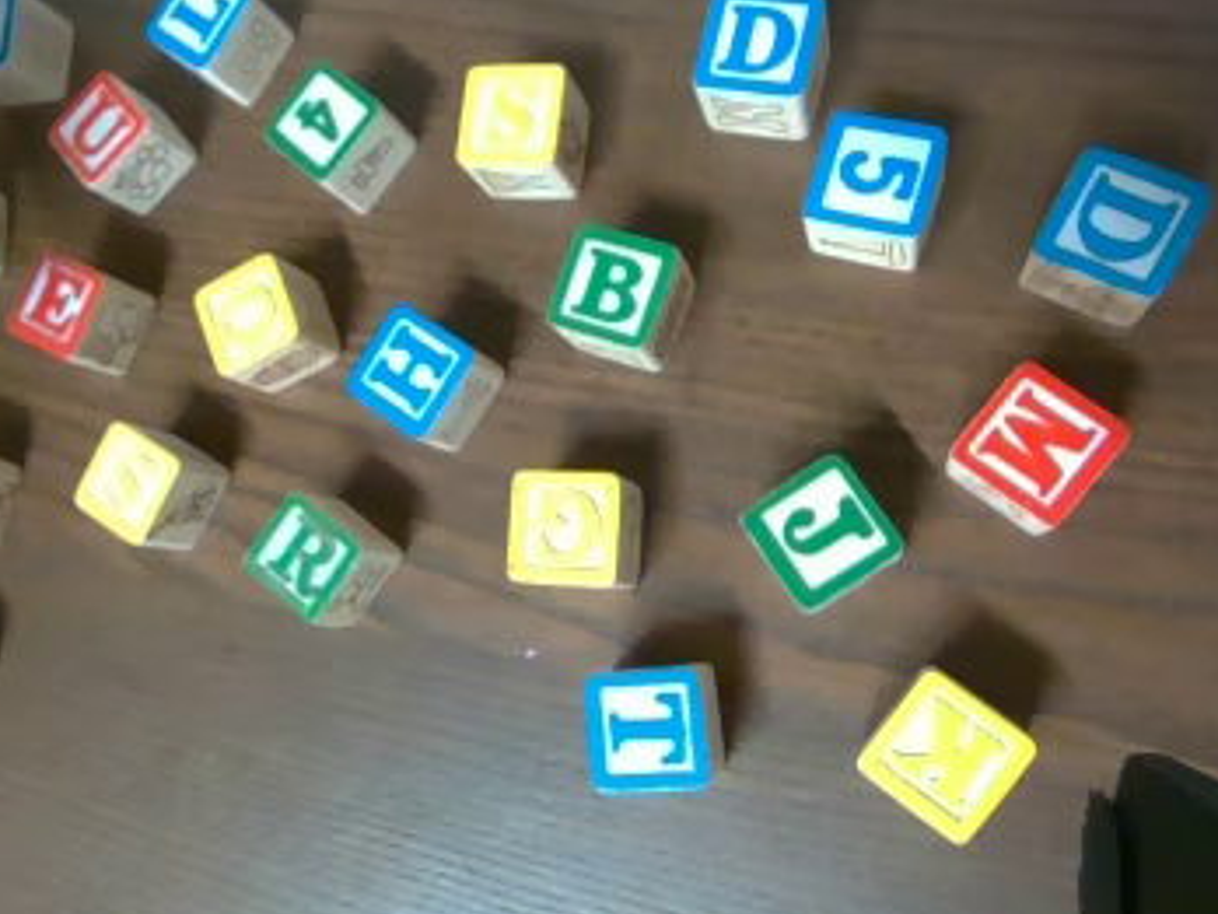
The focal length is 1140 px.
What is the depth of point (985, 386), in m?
0.30
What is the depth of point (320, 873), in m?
0.35
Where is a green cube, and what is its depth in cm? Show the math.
Position in the image: (824, 534)
Opposite edges: (787, 484), (858, 584)
Size in the image = √((858 − 787)² + (584 − 484)²) = 123 px
Real size ≈ 3.0 cm
Distance = focal length × real size / size in the image = 1140 × 3.0 / 123 = 27.8 cm
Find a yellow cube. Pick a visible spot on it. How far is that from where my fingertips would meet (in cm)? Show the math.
Where the fingertips would meet: at (487, 888), depth ≈ 9.5 cm
Yellow cube: at (946, 754), depth ≈ 26.7 cm
Forward = object depth − fingertip depth = 26.7 − 9.5 = 17.2 cm
Right of the fingertips ≈ 10.8 cm
Down from the fingertips ≈ 3.2 cm
Total distance = √(forward² + right² + down²) = √(17.2² + 10.8² + 3.2²) = 20.6 cm
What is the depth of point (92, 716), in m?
0.38
